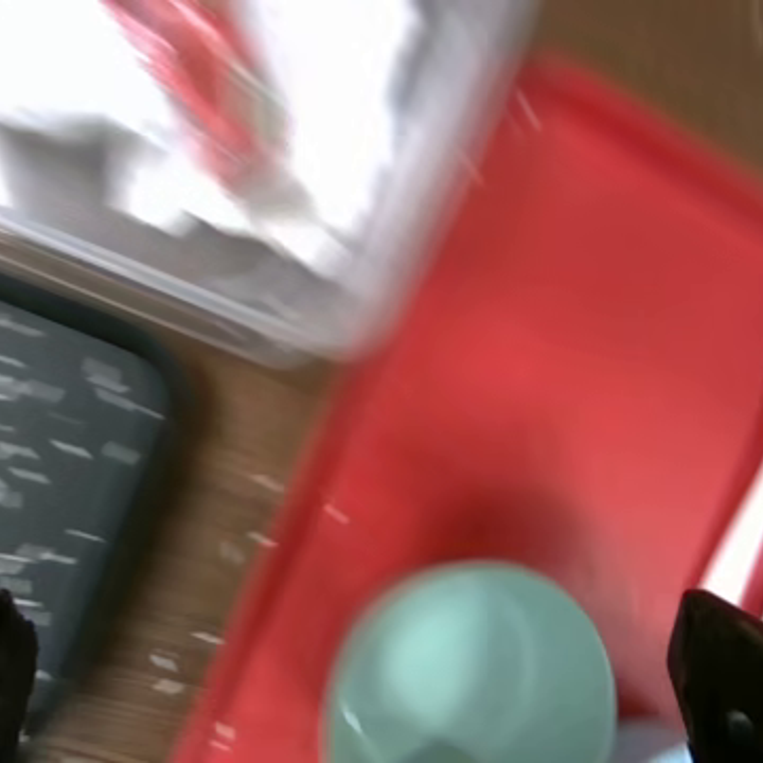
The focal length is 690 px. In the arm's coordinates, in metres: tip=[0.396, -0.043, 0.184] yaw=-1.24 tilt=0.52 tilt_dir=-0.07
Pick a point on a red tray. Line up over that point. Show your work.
Red tray: at (547, 435)
Going straight down, the gripper lands at: (246, 469)
Gap right in the image ≈ 0.139 m
Gap up in the image ≈ 0.014 m
Image right, in the arm's axes = (cos(yaw), sin(yaw)) = (cos(-1.24), sin(-1.24)) = (0.325, -0.946)
Image up, in the arm's axes = (-sin(yaw), cos(yaw)) = (0.946, 0.325)
Move = gap right · image right + gap up · image up = 0.139 · (0.325, -0.946) + 0.014 · (0.946, 0.325) = (0.058, -0.127) m
Goal = tip + move = (0.396, -0.043) + (0.058, -0.127) = (0.454, -0.170) m
Distance to move = √(0.058² + (-0.127)²) = 0.140 m
Already lined up (within 0.02 m)? 0.140 ≥ 0.02, so no
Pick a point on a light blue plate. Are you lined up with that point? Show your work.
Light blue plate: at (471, 670)
Going straight down, the gripper lands at: (246, 469)
Gap right in the image ≈ 0.102 m
Gap up in the image ≈ -0.092 m
Image right, in the arm's axes = (cos(yaw), sin(yaw)) = (cos(-1.24), sin(-1.24)) = (0.325, -0.946)
Image up, in the arm's axes = (-sin(yaw), cos(yaw)) = (0.946, 0.325)
Move = gap right · image right + gap up · image up = 0.102 · (0.325, -0.946) + (-0.092) · (0.946, 0.325) = (-0.054, -0.126) m
Goal = tip + move = (0.396, -0.043) + (-0.054, -0.126) = (0.342, -0.169) m
Distance to move = √((-0.054)² + (-0.126)²) = 0.137 m
Lined up (within 0.02 m)? 0.137 ≥ 0.02, so no
